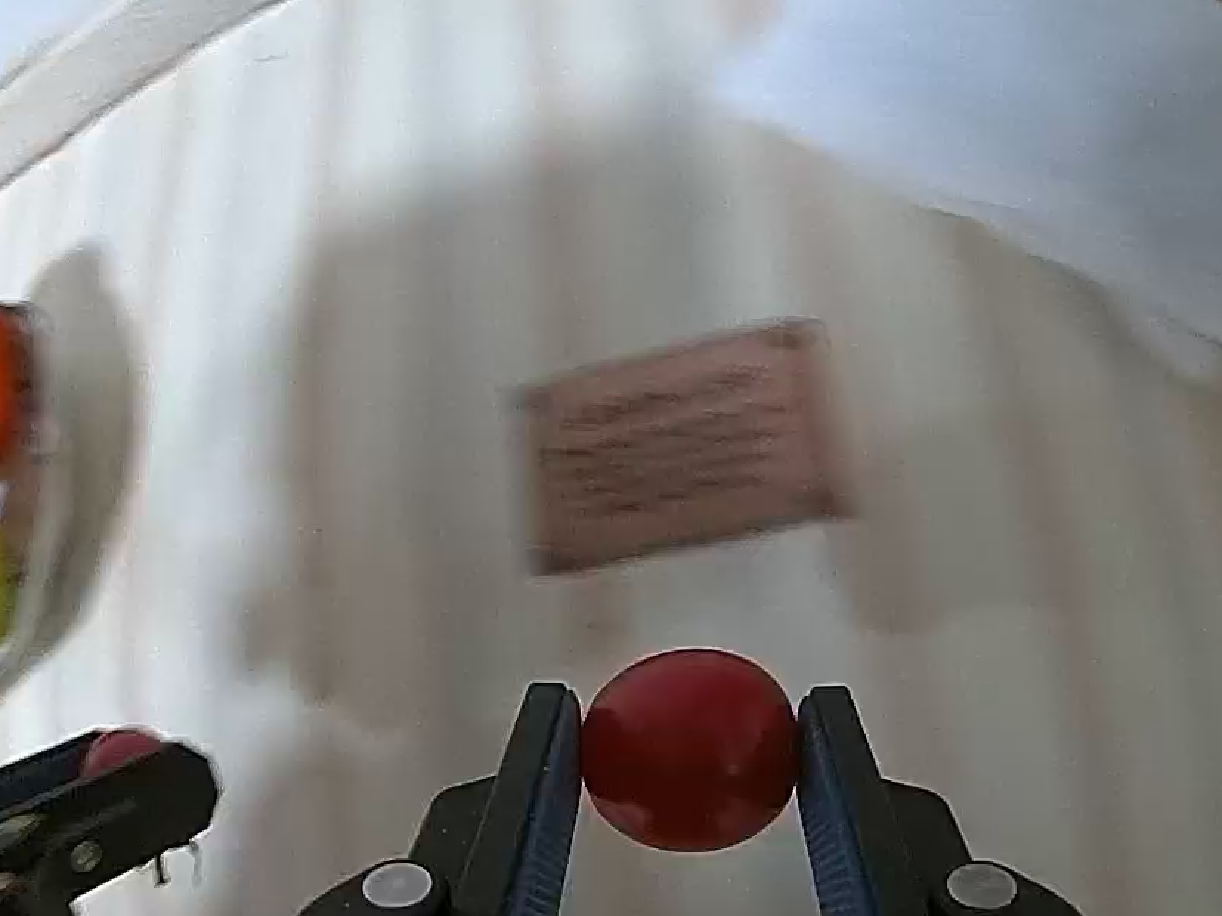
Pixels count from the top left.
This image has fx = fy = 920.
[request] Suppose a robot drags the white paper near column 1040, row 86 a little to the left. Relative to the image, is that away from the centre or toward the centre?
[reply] toward the centre
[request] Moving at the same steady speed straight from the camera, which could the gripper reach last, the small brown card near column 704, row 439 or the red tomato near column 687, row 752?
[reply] the small brown card
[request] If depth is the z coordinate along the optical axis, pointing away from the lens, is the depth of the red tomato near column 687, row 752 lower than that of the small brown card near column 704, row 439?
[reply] yes
